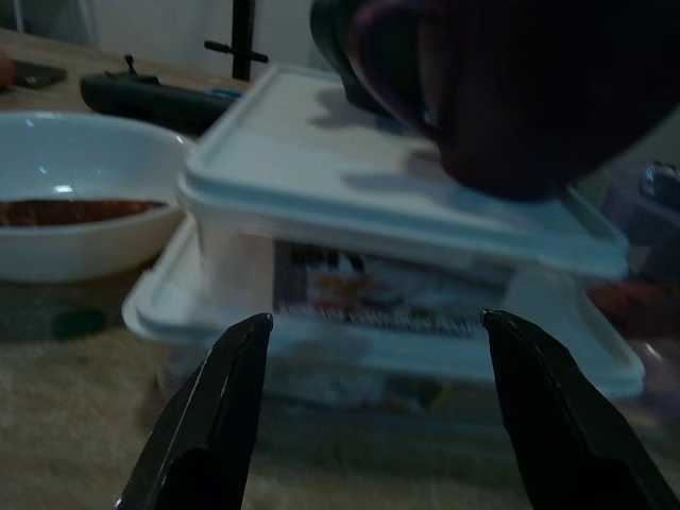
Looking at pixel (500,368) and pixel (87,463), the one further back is pixel (87,463).
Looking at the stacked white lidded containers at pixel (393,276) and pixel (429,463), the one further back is pixel (429,463).
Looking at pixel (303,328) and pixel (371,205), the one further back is pixel (303,328).
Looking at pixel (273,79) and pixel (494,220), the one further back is pixel (273,79).
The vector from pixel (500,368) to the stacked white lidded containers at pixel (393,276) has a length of 6.0 centimetres.
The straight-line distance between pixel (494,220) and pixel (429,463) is 10.5 centimetres.
